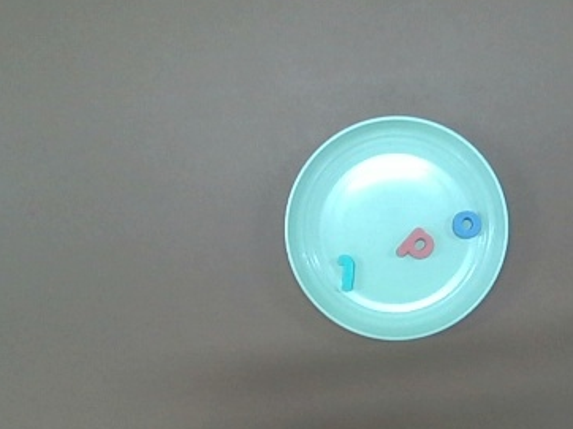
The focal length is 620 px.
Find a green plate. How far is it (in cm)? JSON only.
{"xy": [394, 216], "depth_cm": 56.0}
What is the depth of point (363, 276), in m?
0.567
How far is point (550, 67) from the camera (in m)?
0.546
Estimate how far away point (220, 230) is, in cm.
57.0
